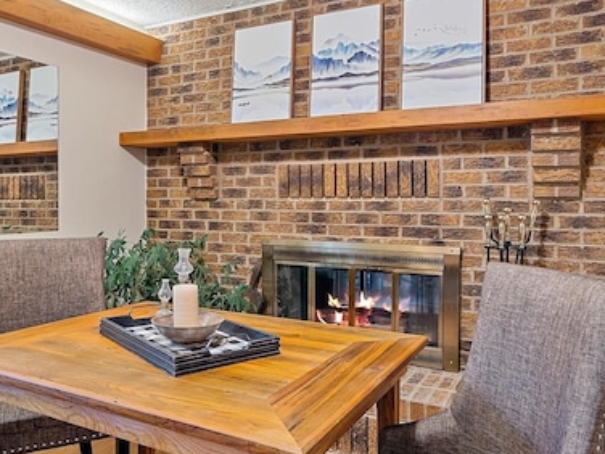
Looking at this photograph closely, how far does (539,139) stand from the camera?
245 centimetres

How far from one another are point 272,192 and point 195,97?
2.67 ft

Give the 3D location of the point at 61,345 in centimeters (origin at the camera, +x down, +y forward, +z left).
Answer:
(35, 162, 71)

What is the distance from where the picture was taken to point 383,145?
2.93m

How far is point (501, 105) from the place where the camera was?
245 cm

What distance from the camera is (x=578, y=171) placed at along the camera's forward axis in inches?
95.8

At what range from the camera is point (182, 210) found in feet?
11.6

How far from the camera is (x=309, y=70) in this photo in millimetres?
3061

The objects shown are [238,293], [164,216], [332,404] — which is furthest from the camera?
[164,216]

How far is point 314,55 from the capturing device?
9.89 ft

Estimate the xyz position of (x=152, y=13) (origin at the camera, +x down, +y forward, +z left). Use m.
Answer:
(-1.33, 3.32, 0.94)

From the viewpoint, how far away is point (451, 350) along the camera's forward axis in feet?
9.07

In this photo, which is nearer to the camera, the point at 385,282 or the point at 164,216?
the point at 385,282

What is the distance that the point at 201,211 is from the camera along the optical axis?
11.4ft

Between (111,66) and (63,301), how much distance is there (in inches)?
68.8

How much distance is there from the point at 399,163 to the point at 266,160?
81 cm

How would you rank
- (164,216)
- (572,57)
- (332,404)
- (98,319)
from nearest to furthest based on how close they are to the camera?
(332,404) → (98,319) → (572,57) → (164,216)

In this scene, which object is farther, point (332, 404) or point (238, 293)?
point (238, 293)

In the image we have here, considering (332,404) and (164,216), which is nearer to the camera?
(332,404)

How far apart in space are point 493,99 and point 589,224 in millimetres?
719

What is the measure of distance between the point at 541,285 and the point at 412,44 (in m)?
1.76

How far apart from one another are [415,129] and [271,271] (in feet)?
3.86

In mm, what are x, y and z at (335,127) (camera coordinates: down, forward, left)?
(-510, 2807, -167)
